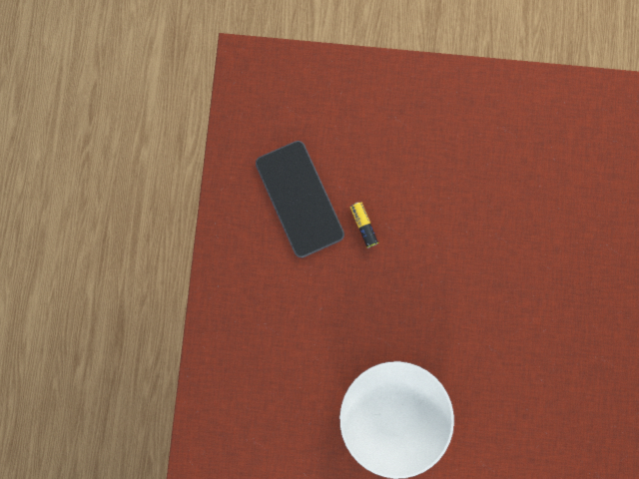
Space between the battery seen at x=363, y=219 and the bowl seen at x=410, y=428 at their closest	6.4 in
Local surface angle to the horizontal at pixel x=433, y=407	45°
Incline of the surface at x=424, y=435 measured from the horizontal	39°
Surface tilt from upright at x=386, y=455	47°
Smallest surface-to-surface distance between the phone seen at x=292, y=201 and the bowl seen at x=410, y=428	7.1 in
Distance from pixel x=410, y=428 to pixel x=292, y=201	14.3 in
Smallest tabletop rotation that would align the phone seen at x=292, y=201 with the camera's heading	24°
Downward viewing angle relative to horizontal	84°
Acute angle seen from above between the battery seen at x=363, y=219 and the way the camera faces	22°
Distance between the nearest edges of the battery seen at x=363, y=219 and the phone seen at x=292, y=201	0.9 in
